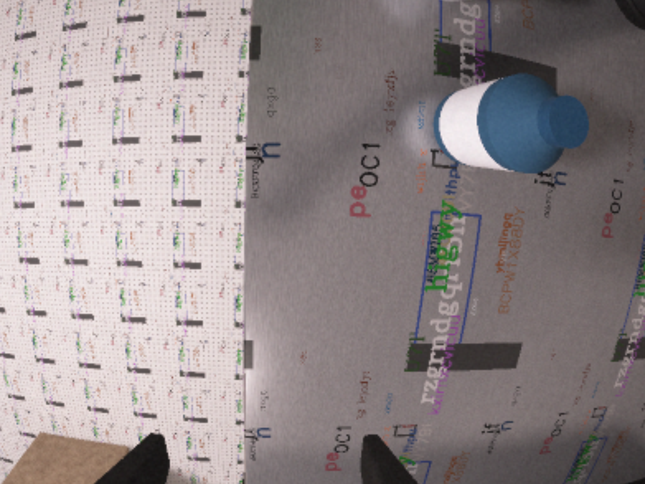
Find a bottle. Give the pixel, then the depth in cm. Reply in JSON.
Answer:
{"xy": [510, 124], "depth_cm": 23.6}

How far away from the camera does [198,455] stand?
1.19 m

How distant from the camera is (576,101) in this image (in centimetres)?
20.6

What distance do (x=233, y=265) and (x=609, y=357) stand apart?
0.87 m

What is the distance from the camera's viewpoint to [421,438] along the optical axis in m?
0.41

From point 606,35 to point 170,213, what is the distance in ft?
3.20

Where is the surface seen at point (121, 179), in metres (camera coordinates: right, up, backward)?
(-0.508, 0.168, -0.995)

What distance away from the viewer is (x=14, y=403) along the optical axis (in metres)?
1.10

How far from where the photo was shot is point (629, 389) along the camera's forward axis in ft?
1.42

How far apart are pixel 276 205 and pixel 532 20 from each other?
296 mm

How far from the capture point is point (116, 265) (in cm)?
104.0

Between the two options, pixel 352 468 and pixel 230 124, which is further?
pixel 230 124

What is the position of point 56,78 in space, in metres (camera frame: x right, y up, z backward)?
(-0.685, 0.450, -0.918)

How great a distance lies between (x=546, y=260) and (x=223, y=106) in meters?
0.83

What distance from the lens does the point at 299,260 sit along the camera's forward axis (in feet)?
1.18

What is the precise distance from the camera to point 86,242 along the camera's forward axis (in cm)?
101.9
